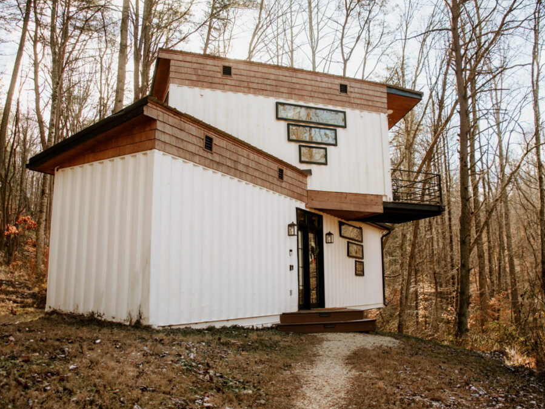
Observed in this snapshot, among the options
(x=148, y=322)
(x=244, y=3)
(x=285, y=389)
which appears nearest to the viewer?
(x=285, y=389)

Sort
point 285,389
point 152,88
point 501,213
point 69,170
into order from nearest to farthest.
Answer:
point 285,389 → point 69,170 → point 152,88 → point 501,213

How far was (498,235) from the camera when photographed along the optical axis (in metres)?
24.0

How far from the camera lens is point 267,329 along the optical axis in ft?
28.2

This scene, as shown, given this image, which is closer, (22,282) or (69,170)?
(69,170)

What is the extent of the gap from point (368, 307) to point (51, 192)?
15.9 meters

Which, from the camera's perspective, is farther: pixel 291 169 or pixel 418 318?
pixel 418 318

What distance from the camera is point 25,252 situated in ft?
53.5

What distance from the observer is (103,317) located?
21.5 ft

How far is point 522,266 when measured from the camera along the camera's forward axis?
21.8 m

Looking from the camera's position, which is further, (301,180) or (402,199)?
(402,199)

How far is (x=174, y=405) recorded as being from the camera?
373 cm

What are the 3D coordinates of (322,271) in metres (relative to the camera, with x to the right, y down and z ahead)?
(1.35, 1.82, 11.50)

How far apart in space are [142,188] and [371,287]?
9.78 m

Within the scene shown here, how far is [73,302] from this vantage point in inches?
277

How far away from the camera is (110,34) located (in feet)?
51.0

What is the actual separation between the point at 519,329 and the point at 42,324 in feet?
32.9

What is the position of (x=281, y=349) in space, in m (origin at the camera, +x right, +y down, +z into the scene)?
(0.15, 2.35, 6.85)

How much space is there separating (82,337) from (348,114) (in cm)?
898

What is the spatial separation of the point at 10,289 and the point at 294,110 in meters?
8.21

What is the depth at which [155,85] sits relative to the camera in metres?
12.1

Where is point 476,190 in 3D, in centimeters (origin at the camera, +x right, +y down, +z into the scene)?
(947, -66, 1958)

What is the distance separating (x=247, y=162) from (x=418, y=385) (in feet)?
16.5
